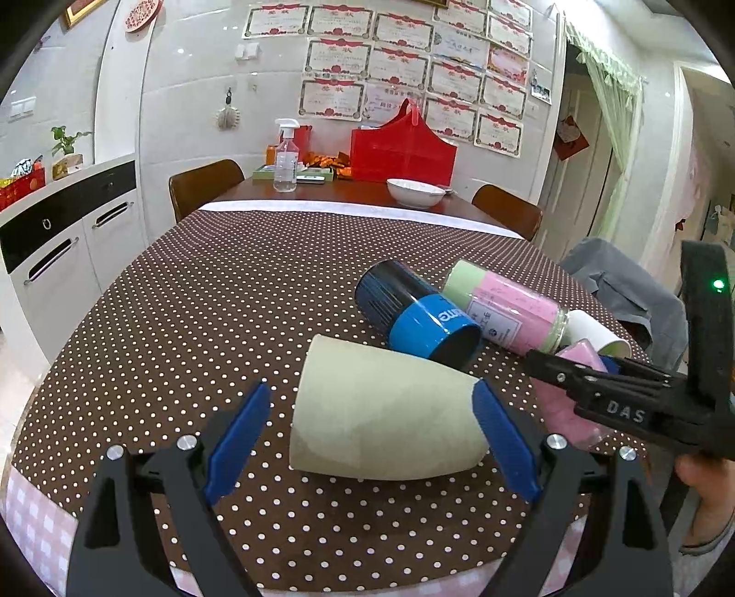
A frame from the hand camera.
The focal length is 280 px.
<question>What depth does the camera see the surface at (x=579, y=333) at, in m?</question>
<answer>0.242 m, roughly.</answer>
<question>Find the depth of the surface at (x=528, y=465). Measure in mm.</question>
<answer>63 mm.</answer>
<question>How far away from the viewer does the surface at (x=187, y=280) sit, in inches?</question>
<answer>About 11.9 in.</answer>
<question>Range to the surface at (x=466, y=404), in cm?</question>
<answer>The surface at (x=466, y=404) sits about 13.5 cm away.</answer>
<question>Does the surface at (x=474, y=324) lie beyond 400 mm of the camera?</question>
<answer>nope</answer>
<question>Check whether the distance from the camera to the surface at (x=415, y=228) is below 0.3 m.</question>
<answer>nope</answer>
